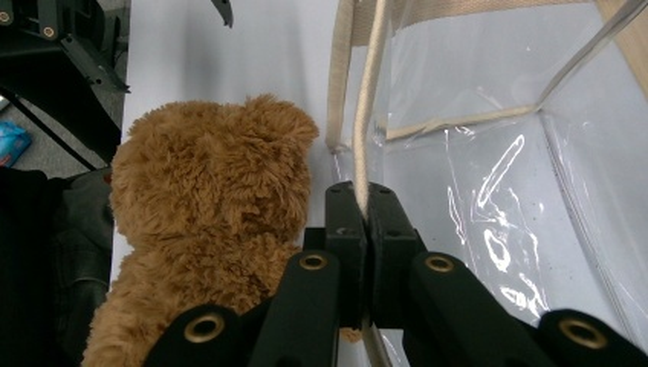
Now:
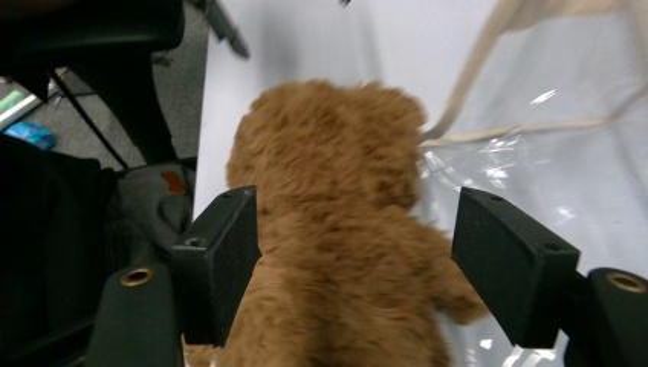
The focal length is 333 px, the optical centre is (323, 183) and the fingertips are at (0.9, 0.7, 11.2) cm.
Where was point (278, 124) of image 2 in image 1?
[139, 159]
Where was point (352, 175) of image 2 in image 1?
[210, 210]
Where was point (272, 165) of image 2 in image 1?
[135, 203]
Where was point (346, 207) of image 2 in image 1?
[204, 243]
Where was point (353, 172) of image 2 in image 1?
[211, 206]
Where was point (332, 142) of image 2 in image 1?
[190, 177]
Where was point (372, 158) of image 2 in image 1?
[234, 189]
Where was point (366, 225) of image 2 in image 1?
[223, 261]
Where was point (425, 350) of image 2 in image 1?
out of view
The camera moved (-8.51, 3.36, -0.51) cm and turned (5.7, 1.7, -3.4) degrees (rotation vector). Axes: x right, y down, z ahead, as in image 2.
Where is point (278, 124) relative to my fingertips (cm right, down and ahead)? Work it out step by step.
In image 1: (139, 159)
Lens distortion: small
With the camera's turn undone = (139, 159) rotated by (-5.7, -1.7, 3.4) degrees = (127, 181)
Parallax in x = 127 - 278 = -151 px
Pixels from centre = 127 - 323 = -196 px
Depth = (focal length * move right - pixels from centre * move ahead) / parallax = (333 * (-8.51) - (-196) * (-0.51)) / (-151) = (-2833.83 - 99.96) / (-151) = -2933.79 / (-151) = 19.4 cm
Right of the camera = (x - centre x) * depth / focal length = (278 - 323) * 19.4 / 333 = -2.6 cm
Down from the camera = (y - centre y) * depth / focal length = (124 - 183) * 19.4 / 333 = -3.4 cm
From the fingertips = (right, down, depth) - fingertips = (-2.6, -3.4, 19.4) - (0.9, 0.7, 11.2) = (-3.5, -4.1, 8.2) cm
Would closing now pinch that exact spot? no
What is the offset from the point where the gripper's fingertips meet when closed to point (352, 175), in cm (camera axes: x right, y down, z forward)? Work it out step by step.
In image 1: (210, 210)
Lens distortion: small
With the camera's turn undone = (210, 210) rotated by (-5.7, -1.7, 3.4) degrees = (195, 237)
Parallax in x = 195 - 352 = -157 px
Pixels from centre = 195 - 323 = -128 px
Depth = (focal length * move right - pixels from centre * move ahead) / parallax = (333 * (-8.51) - (-128) * (-0.51)) / (-157) = (-2833.83 - 65.28) / (-157) = -2899.11 / (-157) = 18.5 cm
Right of the camera = (x - centre x) * depth / focal length = (352 - 323) * 18.5 / 333 = 1.6 cm
Down from the camera = (y - centre y) * depth / focal length = (175 - 183) * 18.5 / 333 = -0.4 cm
From the fingertips = (right, down, depth) - fingertips = (1.6, -0.4, 18.5) - (0.9, 0.7, 11.2) = (0.7, -1.1, 7.3) cm
Would closing now pinch that exact spot? no
